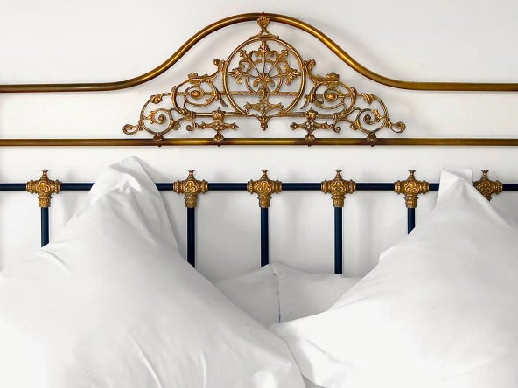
<question>What's the range from the camera to the arched brass top rail @ <297, 24>?</question>
<answer>1.55 m</answer>
<question>Guess how far the ornate scrollwork medallion @ <262, 95> is from the lens.</question>
<answer>1.54 m</answer>
<question>Find the depth of the lower brass rail @ <262, 142>.</question>
<answer>1.55 m</answer>
<question>What depth does the camera see the surface at <201, 197> at?</question>
<answer>1.57 m</answer>
<question>Is the gap between the camera and the surface at <329, 284> smaller than 3 m?</question>
<answer>yes</answer>
<question>What's the camera's distance to the surface at <243, 161>?</question>
<answer>1.57 m</answer>
